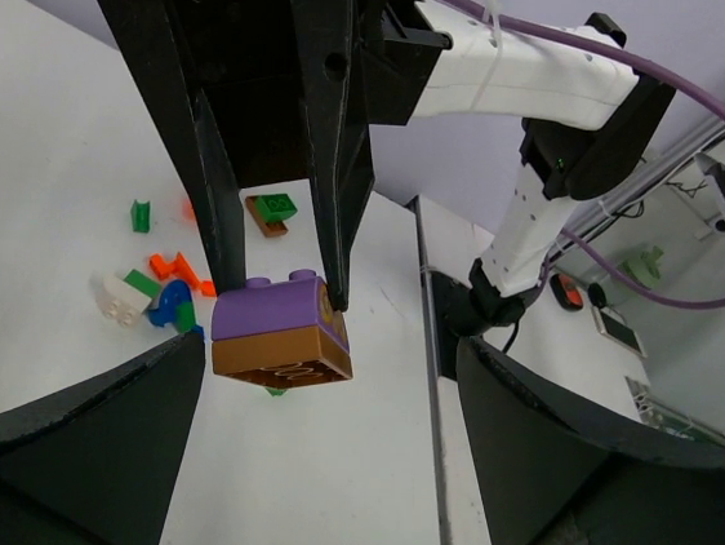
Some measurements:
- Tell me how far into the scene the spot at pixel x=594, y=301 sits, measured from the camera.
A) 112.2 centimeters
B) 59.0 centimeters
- A
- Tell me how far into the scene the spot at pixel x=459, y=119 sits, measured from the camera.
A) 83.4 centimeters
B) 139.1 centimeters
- A
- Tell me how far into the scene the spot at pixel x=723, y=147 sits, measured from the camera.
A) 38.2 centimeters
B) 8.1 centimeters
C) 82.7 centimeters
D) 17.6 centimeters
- C
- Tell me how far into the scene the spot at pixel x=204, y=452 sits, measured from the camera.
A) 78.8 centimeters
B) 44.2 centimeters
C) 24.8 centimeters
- B
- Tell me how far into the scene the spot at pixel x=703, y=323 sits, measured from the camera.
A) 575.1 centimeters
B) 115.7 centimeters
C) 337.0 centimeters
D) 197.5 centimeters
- B
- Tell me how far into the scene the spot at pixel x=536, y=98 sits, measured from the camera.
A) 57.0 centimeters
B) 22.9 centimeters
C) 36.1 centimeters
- C
